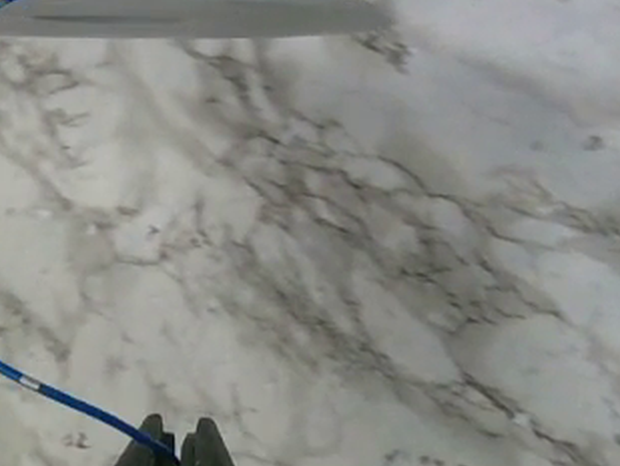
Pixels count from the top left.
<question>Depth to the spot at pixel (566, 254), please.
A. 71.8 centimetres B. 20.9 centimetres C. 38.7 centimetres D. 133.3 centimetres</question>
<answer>C. 38.7 centimetres</answer>
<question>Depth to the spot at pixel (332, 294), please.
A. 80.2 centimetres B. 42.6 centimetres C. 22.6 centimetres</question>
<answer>B. 42.6 centimetres</answer>
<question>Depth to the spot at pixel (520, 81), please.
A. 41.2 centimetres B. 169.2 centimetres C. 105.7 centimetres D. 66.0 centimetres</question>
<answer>A. 41.2 centimetres</answer>
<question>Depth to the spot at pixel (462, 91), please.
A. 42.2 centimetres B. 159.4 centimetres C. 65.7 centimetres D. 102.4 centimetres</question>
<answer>A. 42.2 centimetres</answer>
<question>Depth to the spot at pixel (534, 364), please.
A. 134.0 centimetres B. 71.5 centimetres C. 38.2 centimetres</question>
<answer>C. 38.2 centimetres</answer>
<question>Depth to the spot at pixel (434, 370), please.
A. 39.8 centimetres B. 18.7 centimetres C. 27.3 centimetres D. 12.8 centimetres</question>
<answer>A. 39.8 centimetres</answer>
